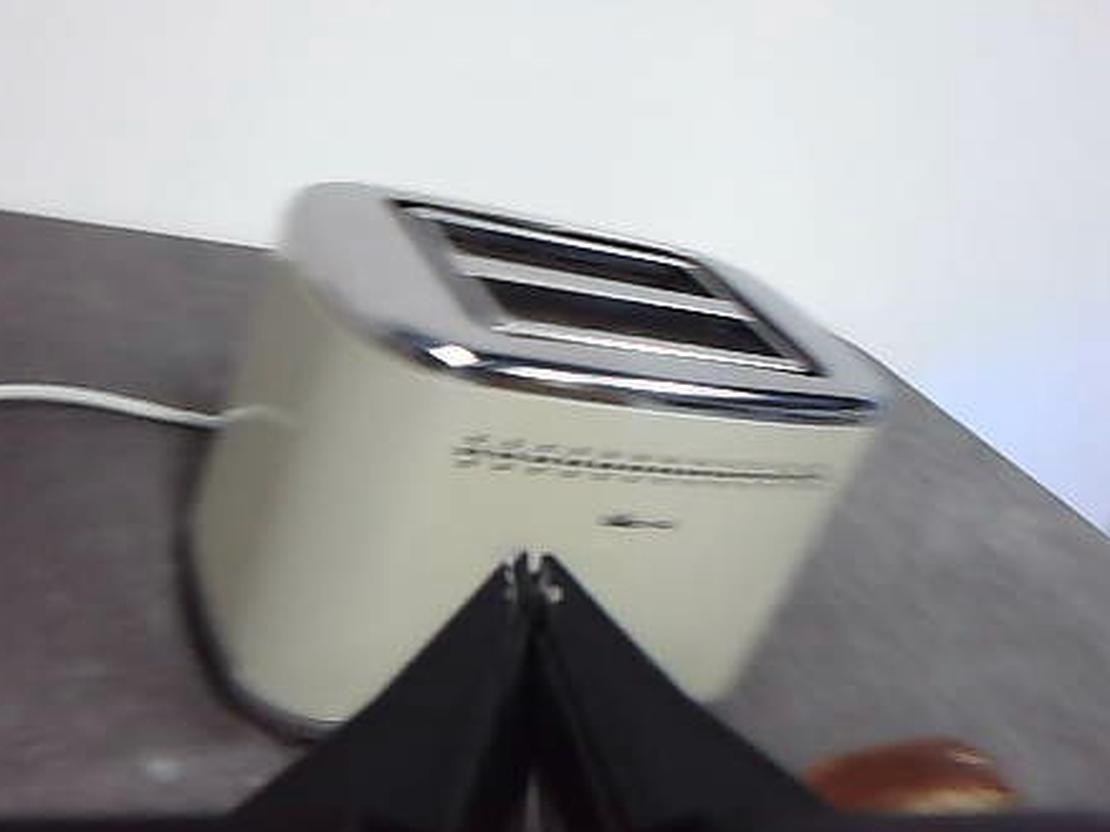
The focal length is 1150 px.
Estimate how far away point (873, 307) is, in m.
1.173
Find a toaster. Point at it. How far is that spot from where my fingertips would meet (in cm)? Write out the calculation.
Where the fingertips would meet: at (529, 595), depth ≈ 13.3 cm
Toaster: at (486, 385), depth ≈ 36.8 cm
Forward = object depth - fingertip depth = 36.8 - 13.3 = 23.5 cm
Right of the fingertips ≈ -1.4 cm
Down from the fingertips ≈ -2.0 cm
Distance = sqrt(forward^2 + right^2 + down^2) = sqrt(23.5^2 + (-1.4)^2 + (-2.0)^2) = 23.6 cm
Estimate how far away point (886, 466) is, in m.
0.897
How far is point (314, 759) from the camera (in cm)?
8.7
